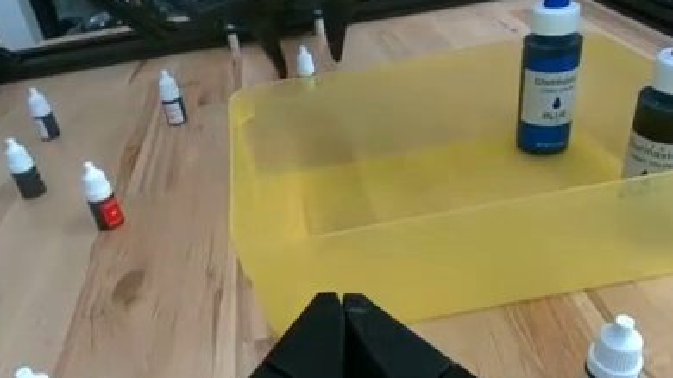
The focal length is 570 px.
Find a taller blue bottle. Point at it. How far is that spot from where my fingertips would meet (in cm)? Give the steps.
Where the fingertips would meet: at (341, 315), depth ~ 10.9 cm
Taller blue bottle: at (549, 54), depth ~ 34.8 cm
Forward = object depth - fingertip depth = 34.8 - 10.9 = 23.9 cm
Right of the fingertips ~ 15.3 cm
Down from the fingertips ~ -12.1 cm
Straight-line distance = sqrt(forward**2 + right**2 + down**2) = sqrt(23.9**2 + 15.3**2 + (-12.1)**2) = 30.8 cm
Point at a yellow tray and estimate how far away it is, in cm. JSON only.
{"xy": [577, 225], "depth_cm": 24.8}
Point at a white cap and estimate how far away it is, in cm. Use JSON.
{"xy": [615, 361], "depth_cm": 20.0}
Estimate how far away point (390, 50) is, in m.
0.612
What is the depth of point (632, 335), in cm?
19.8
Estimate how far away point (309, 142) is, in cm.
40.3
